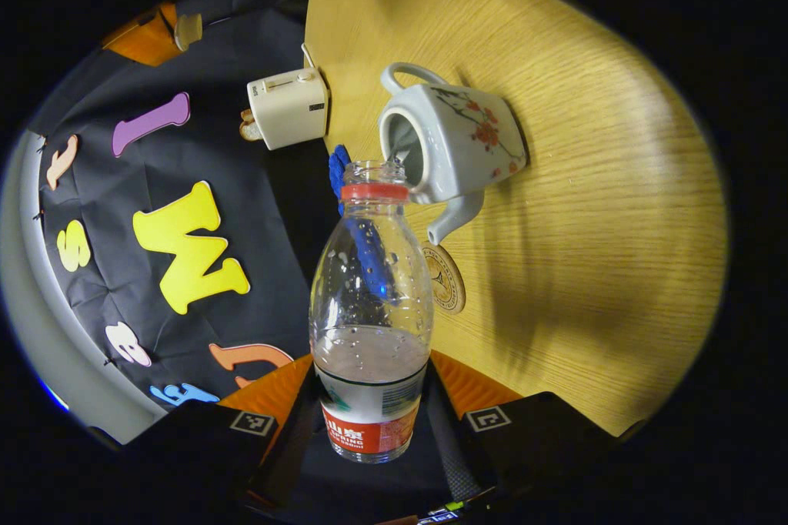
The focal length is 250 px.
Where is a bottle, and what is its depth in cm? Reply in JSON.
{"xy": [372, 287], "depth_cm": 9.2}
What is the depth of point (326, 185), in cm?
59.2
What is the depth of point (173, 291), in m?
0.520
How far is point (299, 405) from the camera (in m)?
0.083
